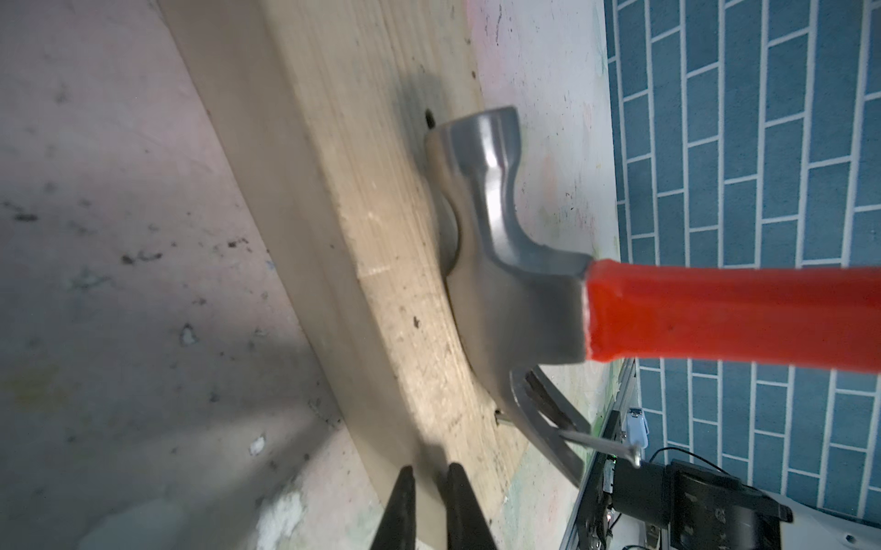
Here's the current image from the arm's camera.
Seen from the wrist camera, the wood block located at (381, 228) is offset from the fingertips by 1.2 centimetres to the left.
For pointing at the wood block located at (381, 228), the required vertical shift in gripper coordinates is up.
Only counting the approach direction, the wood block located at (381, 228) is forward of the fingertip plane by 1.1 centimetres.
